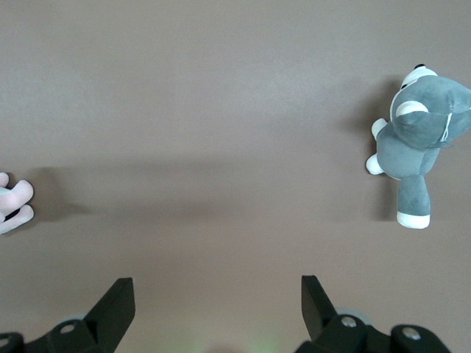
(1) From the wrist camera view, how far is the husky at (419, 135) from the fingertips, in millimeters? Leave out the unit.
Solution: 426
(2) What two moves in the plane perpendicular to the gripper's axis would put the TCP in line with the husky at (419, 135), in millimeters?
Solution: right: 299 and up: 93
